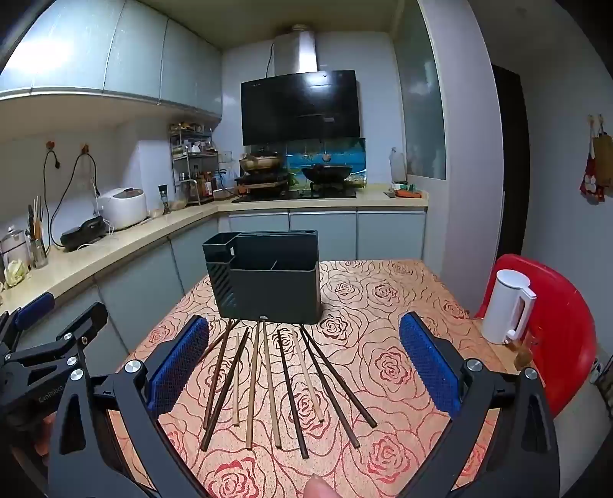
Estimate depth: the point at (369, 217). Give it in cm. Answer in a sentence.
The estimated depth of the point at (369, 217) from the camera is 120.2 cm.
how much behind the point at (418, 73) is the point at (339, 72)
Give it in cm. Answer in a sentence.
From the viewpoint, the point at (339, 72) is farther than the point at (418, 73) by approximately 37.0 cm.
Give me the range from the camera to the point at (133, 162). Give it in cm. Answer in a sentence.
Relative to the camera, the point at (133, 162) sits at a depth of 107.2 cm.
